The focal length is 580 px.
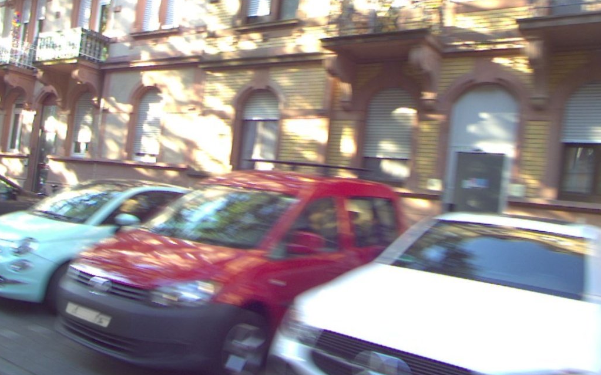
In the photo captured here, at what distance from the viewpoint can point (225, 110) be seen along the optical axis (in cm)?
1441

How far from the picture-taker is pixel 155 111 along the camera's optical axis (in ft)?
52.9

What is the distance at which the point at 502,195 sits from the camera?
36.0 feet

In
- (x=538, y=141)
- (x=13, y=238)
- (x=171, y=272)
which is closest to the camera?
(x=171, y=272)

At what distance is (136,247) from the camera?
4.85 meters

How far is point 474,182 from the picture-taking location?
11.2 metres

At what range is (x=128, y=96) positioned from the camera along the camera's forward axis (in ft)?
54.0

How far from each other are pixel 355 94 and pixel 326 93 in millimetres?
669

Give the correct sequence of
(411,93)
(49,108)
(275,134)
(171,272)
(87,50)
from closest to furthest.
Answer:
1. (171,272)
2. (411,93)
3. (275,134)
4. (87,50)
5. (49,108)

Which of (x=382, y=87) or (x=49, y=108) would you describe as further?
(x=49, y=108)

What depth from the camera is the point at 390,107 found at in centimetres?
1237

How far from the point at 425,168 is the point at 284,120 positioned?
3517 mm

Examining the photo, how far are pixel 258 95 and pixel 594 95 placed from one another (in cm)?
717

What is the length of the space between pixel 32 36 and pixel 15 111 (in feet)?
8.67

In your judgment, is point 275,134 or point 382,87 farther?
point 275,134

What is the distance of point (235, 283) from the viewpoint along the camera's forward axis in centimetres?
448

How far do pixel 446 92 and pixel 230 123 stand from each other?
17.4 feet

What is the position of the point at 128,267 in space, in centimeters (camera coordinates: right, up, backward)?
(-137, -61, -449)

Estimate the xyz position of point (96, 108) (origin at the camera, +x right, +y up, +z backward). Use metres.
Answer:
(-6.32, 2.33, -17.50)

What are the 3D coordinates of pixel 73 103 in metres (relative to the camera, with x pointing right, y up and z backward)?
(-7.35, 2.61, -18.30)

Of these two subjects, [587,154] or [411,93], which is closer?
[587,154]

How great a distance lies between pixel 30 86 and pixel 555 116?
54.2 ft

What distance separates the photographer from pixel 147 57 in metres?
16.1
